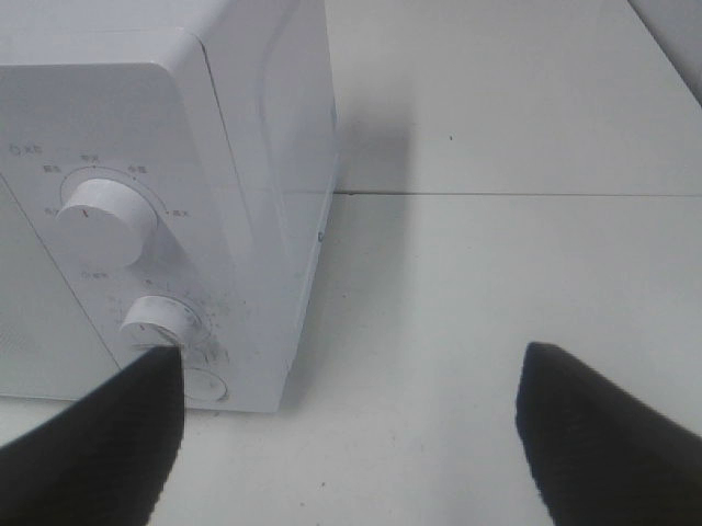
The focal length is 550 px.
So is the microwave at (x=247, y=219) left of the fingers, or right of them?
left
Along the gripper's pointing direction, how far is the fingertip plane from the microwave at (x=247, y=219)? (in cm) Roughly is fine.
16
